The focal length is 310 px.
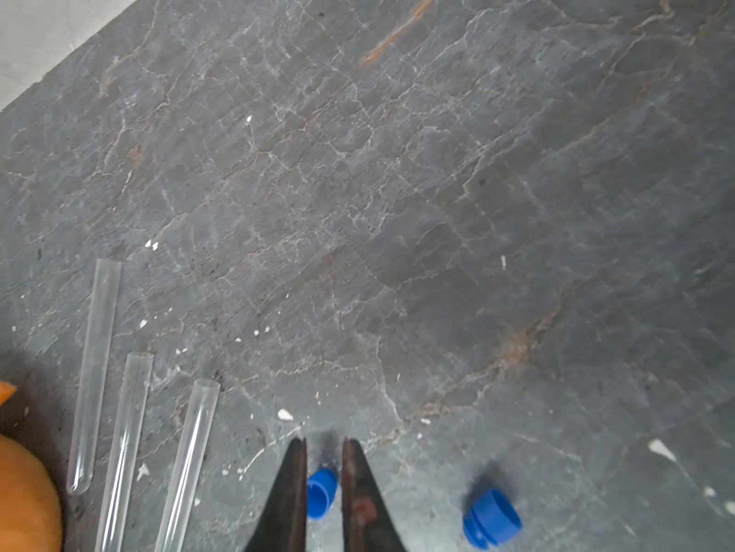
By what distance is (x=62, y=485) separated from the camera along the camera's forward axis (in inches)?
7.67

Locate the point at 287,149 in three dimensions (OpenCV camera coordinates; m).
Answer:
(-0.050, -0.072, 0.185)

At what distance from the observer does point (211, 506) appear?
168mm

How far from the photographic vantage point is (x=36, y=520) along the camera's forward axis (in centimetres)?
17.2

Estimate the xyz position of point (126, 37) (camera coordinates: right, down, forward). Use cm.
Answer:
(-20.2, -18.6, 23.4)

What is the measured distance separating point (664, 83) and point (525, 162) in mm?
57

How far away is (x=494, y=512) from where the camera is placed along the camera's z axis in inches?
5.09

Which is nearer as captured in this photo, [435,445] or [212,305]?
[435,445]

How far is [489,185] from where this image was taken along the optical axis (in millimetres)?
156

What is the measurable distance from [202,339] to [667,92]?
25.5 centimetres

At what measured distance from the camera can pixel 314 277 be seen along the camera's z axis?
17.1 centimetres

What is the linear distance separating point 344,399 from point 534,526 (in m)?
0.091

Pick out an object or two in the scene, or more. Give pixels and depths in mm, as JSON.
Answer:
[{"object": "blue stopper", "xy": [320, 491], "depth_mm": 70}]

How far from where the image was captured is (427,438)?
149mm

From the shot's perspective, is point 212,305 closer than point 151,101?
Yes

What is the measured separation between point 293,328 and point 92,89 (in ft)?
0.895

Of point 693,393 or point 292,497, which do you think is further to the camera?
point 693,393

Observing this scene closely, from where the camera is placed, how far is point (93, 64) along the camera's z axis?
0.241 metres
